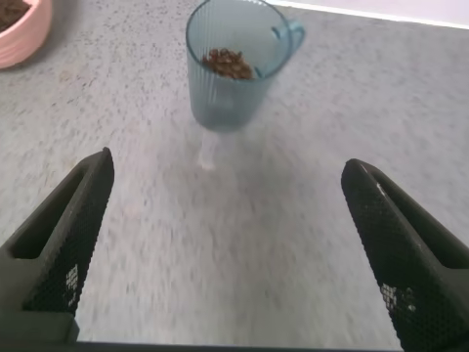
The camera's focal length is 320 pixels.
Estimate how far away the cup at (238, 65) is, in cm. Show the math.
Physical size ~ 8.2 cm
Edge pixels: (187, 31), (268, 86)
Size in pixels = sqrt((268 - 187)**2 + (86 - 31)**2) = 98 px
Depth = focal length * physical size / size in pixels = 320 * 8.2 / 98 = 26.8 cm
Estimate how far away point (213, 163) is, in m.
0.33
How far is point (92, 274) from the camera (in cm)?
28.8
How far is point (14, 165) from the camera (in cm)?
31.4
